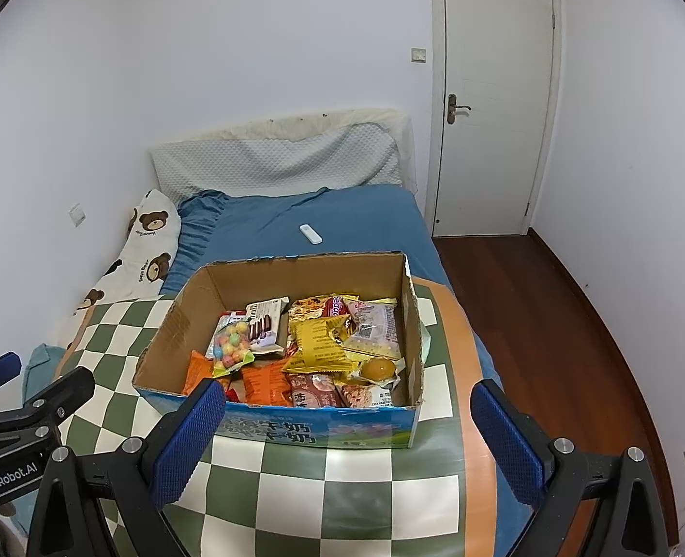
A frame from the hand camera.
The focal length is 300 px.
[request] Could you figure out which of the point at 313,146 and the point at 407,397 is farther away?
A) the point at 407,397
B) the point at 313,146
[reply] B
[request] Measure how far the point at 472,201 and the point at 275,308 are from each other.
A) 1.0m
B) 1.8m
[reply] B
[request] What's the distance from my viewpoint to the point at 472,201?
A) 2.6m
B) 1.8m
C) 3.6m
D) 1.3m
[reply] B
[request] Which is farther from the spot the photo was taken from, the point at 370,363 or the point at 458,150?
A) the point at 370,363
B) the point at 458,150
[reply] B
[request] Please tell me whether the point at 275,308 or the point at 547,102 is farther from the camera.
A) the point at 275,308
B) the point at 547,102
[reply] B
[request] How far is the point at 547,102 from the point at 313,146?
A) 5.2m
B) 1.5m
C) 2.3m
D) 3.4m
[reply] B
